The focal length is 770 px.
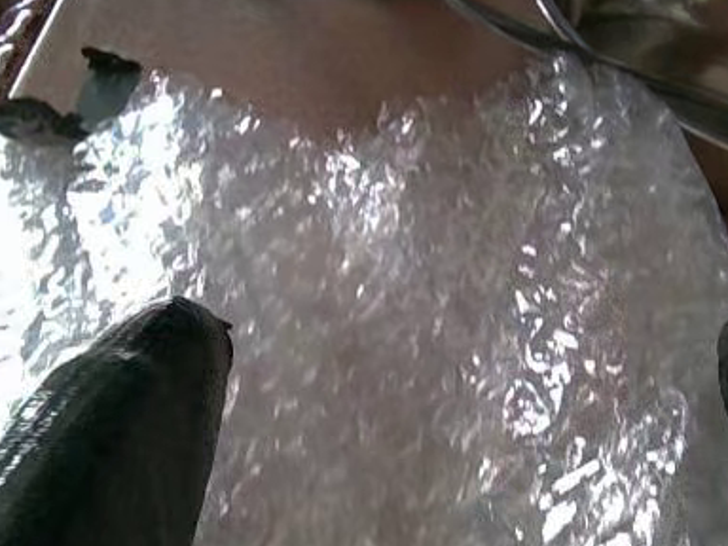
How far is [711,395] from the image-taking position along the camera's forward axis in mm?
106

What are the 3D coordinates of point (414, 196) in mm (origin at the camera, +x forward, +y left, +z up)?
(149, -10, 15)

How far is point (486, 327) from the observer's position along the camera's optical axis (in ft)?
0.408

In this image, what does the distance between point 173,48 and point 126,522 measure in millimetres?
188

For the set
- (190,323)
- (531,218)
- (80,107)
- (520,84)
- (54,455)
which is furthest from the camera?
(80,107)

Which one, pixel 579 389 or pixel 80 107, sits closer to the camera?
pixel 579 389

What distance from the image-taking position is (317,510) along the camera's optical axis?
10.3 centimetres

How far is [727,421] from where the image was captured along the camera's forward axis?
10.2 centimetres

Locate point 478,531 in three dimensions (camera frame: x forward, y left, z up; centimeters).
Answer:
(10.1, -1.6, -3.5)

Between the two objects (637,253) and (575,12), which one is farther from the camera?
(575,12)

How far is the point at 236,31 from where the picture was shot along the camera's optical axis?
0.243 meters

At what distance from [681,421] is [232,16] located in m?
0.198

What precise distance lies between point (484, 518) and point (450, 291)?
0.138ft

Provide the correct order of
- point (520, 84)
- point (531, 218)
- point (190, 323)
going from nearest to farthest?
point (190, 323) → point (531, 218) → point (520, 84)

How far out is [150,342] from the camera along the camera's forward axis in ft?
0.273

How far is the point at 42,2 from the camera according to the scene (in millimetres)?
240

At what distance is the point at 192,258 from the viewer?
137 millimetres

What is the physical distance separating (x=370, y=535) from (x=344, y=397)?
0.023 m

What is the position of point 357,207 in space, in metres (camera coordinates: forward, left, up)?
(0.148, 0.001, 0.013)

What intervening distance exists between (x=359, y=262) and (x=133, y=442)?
7.1 cm

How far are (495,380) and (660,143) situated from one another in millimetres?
64

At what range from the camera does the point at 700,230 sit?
5.08 inches
